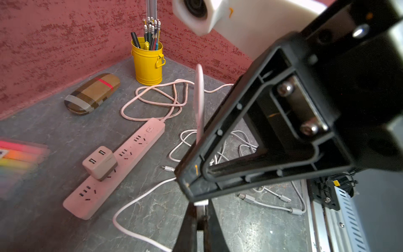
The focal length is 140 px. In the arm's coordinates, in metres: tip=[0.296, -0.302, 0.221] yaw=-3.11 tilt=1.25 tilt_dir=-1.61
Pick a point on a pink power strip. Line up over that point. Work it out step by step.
Pink power strip: at (130, 150)
Going straight down, the gripper lands at: (199, 205)
Error right in the picture ≈ -0.117 m
Error up in the picture ≈ 0.147 m
Picture right, in the arm's axes = (cos(yaw), sin(yaw)) = (cos(-3.11), sin(-3.11)) = (-1.000, -0.032)
Picture up, in the arm's axes = (-sin(yaw), cos(yaw)) = (0.032, -1.000)
Move = error right × picture right + error up × picture up = -0.117 × (-1.000, -0.032) + 0.147 × (0.032, -1.000) = (0.122, -0.143) m
New position = tip + move = (0.296, -0.302) + (0.122, -0.143) = (0.418, -0.445) m
Length of the move = √(0.122² + (-0.143)²) = 0.188 m
Lined up already (within 0.02 m)? 0.188 ≥ 0.02, so no
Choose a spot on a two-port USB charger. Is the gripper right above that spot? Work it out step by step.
Two-port USB charger: at (100, 162)
Going straight down, the gripper lands at: (199, 205)
Error right in the picture ≈ -0.142 m
Error up in the picture ≈ 0.092 m
Picture right, in the arm's axes = (cos(yaw), sin(yaw)) = (cos(-3.11), sin(-3.11)) = (-1.000, -0.032)
Picture up, in the arm's axes = (-sin(yaw), cos(yaw)) = (0.032, -1.000)
Move = error right × picture right + error up × picture up = -0.142 × (-1.000, -0.032) + 0.092 × (0.032, -1.000) = (0.145, -0.087) m
New position = tip + move = (0.296, -0.302) + (0.145, -0.087) = (0.441, -0.389) m
Length of the move = √(0.145² + (-0.087)²) = 0.169 m
Lined up (within 0.02 m)? 0.169 ≥ 0.02, so no
